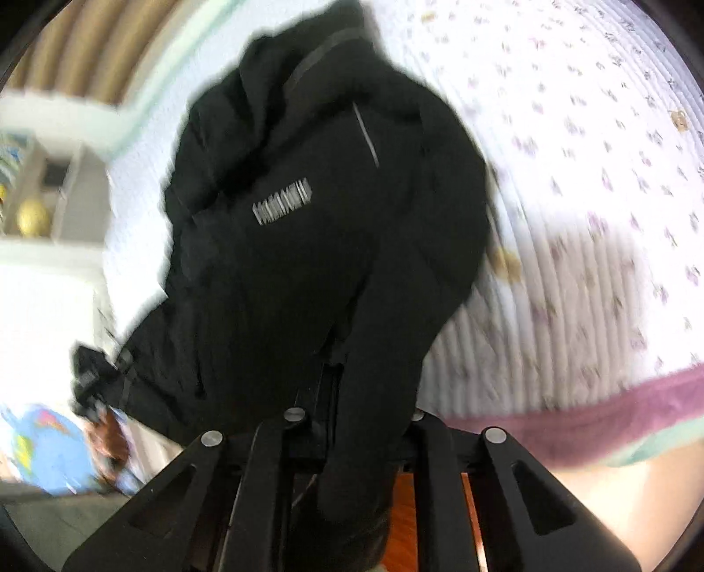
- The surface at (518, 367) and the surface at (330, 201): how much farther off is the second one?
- 1.7 in
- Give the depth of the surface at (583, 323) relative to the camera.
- 5.7 in
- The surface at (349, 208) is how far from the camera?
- 8.1 in
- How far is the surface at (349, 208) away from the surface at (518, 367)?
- 7.1 in
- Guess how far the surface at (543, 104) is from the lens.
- 5.8 in
